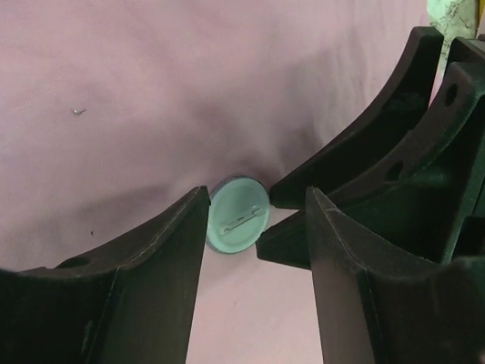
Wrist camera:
The lateral correction needed for the brooch is to the left.
The estimated depth of the brooch from the camera is nineteen centimetres.
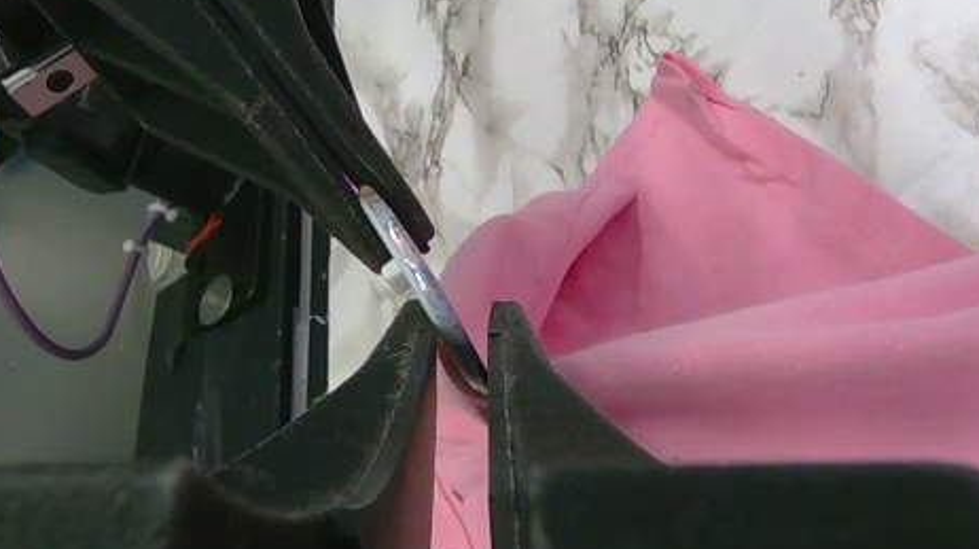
The estimated depth of the brooch at (418, 282) from the camera is fourteen centimetres.
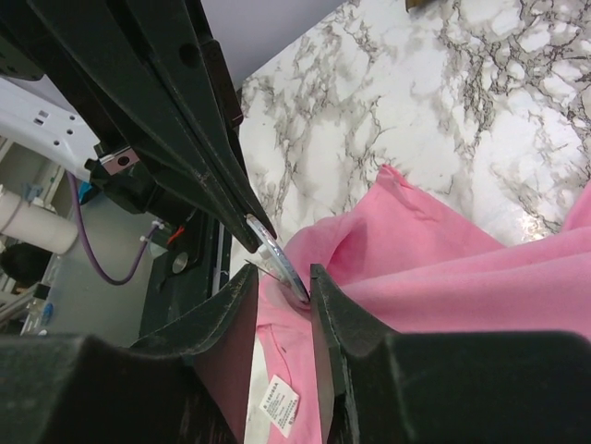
The estimated depth of the brooch at (275, 252) from the camera is fourteen centimetres.
